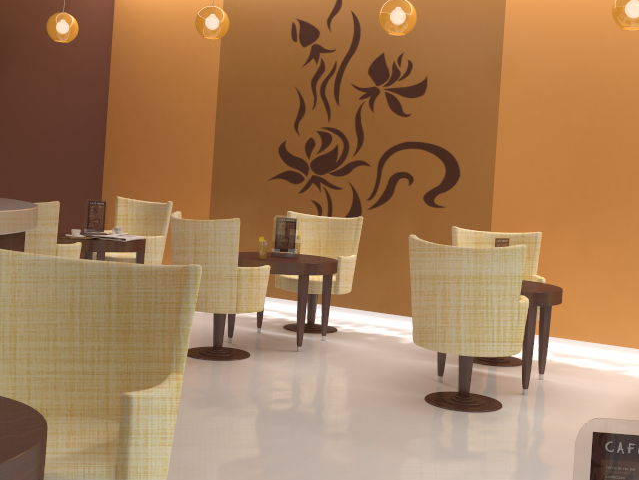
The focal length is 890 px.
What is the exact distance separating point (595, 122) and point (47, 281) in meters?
5.53

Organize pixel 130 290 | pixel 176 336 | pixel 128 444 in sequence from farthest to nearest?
pixel 130 290, pixel 176 336, pixel 128 444

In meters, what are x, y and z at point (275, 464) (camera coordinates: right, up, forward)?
(-0.20, -1.03, 4.15)

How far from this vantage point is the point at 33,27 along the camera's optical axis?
9.02 m

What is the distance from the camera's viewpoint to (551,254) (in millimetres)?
7615

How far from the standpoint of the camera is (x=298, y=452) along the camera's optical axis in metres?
4.35

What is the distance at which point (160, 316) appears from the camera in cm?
298

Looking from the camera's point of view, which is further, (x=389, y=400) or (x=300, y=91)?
(x=300, y=91)

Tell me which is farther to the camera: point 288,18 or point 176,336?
point 288,18

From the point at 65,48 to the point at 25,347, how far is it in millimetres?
7066

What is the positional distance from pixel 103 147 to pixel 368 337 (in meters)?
4.21

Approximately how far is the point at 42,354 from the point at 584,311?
17.9 feet

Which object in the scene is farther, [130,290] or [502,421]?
[502,421]

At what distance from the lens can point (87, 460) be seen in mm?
2621

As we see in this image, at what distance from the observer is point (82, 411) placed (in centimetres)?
308

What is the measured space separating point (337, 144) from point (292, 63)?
38.7 inches

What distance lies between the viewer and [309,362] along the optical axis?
6.46 m

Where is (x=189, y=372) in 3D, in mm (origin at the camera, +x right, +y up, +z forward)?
(-850, -865, 5920)

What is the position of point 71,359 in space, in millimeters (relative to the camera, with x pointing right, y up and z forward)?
(-841, -403, 3077)

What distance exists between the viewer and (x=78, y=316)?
10.1 ft

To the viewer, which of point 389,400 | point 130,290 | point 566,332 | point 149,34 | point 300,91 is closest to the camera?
point 130,290

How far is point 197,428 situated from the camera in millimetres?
4649

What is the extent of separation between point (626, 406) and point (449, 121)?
3.29 metres
